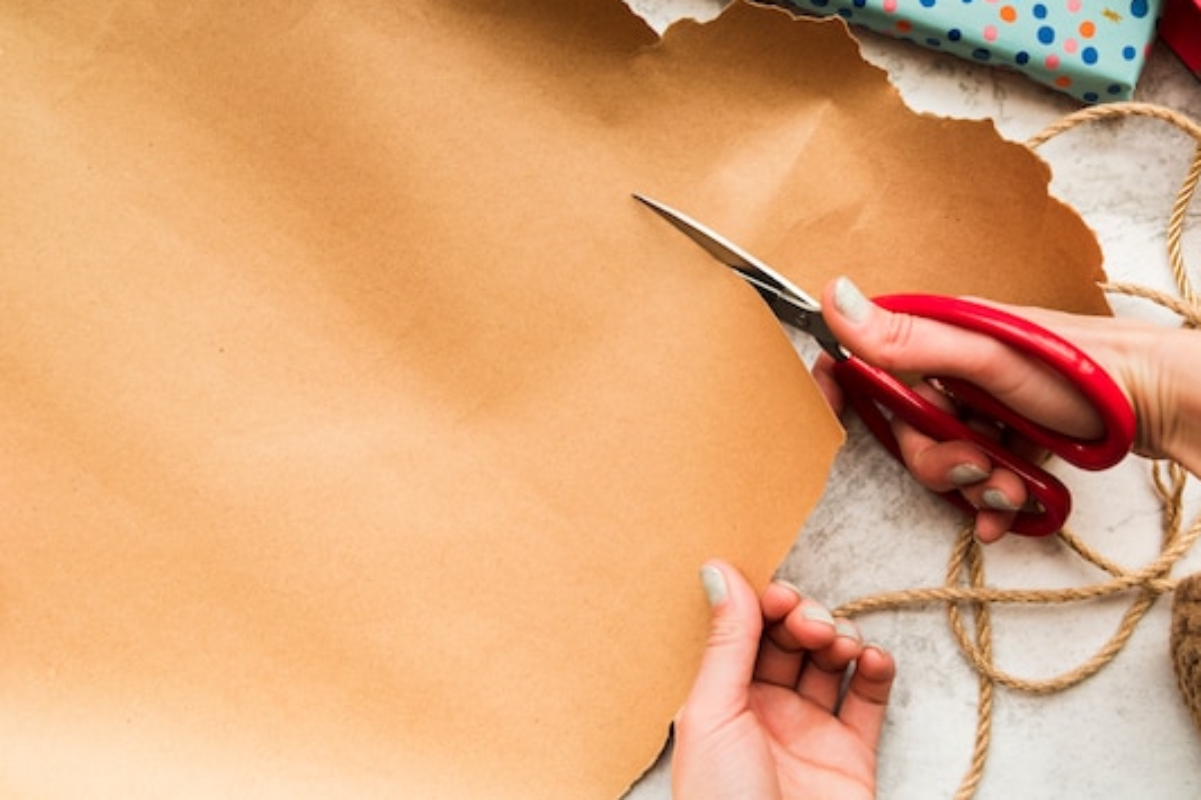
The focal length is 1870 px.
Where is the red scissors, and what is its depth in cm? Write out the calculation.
Location: (979, 402)
Endpoints: (641, 199), (1118, 460)
Span in pixels = √((1118 - 641)² + (460 - 199)²) = 544 px
Physical span ≈ 20.4 cm
Distance from the camera = focal length × physical span / span in pixels = 1870 × 20.4 / 544 = 70.1 cm
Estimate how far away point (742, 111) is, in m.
0.730
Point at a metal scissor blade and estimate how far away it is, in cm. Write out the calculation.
Location: (755, 278)
Endpoints: (634, 192), (846, 354)
Span in pixels = √((846 - 634)² + (354 - 192)²) = 267 px
Physical span ≈ 10.0 cm
Distance from the camera = focal length × physical span / span in pixels = 1870 × 10.0 / 267 = 70.0 cm
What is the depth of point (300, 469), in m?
0.731
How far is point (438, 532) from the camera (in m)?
0.732
